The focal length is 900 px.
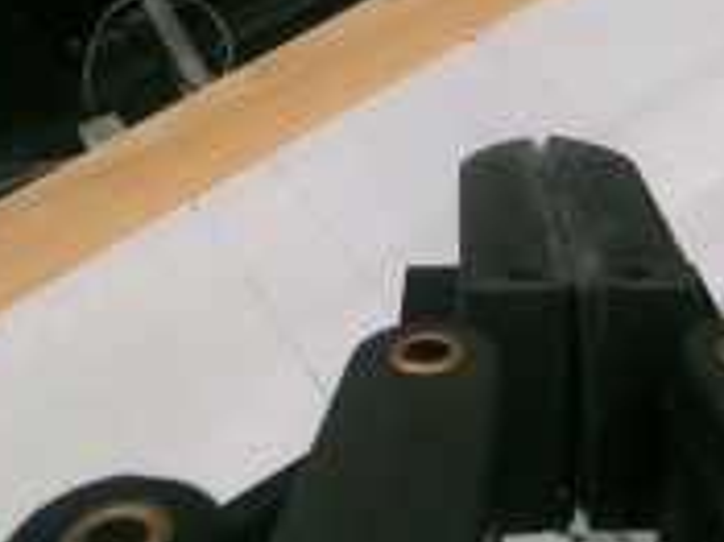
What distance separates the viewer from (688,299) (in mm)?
87

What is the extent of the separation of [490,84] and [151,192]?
0.144 metres

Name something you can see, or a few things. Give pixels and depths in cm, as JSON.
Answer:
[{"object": "counter", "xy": [130, 171], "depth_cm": 38.7}]

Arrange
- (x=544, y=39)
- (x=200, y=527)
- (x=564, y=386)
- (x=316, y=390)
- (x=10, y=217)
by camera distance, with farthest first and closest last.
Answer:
(x=10, y=217), (x=544, y=39), (x=316, y=390), (x=564, y=386), (x=200, y=527)

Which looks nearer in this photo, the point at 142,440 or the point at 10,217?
the point at 142,440

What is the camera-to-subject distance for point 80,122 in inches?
64.65

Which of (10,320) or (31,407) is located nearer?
(31,407)

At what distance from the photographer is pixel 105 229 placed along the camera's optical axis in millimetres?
365

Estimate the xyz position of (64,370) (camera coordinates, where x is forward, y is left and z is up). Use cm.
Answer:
(28.8, 8.9, -3.0)

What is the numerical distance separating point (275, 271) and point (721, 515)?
226mm

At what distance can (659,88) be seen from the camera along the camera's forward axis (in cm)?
28.8

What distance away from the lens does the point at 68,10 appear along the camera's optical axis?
1.546m

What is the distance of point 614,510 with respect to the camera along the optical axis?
0.092 meters

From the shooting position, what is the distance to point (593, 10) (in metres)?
0.329

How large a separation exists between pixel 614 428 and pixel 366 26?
1.129ft

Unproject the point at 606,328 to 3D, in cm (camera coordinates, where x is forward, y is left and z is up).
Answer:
(8.7, -2.4, -0.6)

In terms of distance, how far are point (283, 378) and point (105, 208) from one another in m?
0.152

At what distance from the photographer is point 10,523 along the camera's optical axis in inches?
9.96
